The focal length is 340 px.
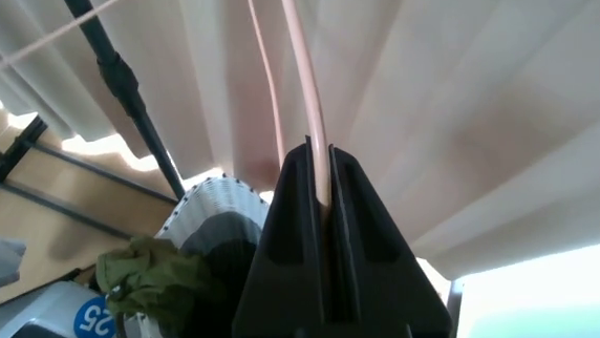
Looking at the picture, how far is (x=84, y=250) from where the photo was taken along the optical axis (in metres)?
1.005

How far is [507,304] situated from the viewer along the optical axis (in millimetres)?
816

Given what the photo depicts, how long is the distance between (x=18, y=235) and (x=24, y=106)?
38.9 centimetres

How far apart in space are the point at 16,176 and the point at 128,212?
390 mm

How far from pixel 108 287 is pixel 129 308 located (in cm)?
4.9

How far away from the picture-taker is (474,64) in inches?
19.87

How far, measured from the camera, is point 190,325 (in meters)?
0.721

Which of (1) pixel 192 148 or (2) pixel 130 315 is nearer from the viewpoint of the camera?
(2) pixel 130 315

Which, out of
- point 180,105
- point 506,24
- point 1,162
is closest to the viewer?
point 506,24

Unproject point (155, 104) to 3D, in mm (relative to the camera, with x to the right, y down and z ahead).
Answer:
(-371, -166, 865)

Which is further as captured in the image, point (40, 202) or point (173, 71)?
point (40, 202)

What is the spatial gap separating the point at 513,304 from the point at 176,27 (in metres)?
0.939

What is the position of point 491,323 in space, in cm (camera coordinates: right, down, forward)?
(47.9, 38.7, 84.5)

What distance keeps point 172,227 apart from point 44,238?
0.633 meters

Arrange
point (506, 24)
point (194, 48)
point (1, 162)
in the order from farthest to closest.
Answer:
point (1, 162), point (194, 48), point (506, 24)

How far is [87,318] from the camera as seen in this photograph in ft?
2.367

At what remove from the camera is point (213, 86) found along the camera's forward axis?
723 millimetres

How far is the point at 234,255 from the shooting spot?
974mm

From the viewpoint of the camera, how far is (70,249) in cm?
100.1

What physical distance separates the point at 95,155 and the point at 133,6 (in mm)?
706

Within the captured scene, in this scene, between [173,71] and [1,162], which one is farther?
[1,162]

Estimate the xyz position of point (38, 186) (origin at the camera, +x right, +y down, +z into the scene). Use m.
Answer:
(-0.840, 0.056, 1.063)

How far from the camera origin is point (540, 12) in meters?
0.409
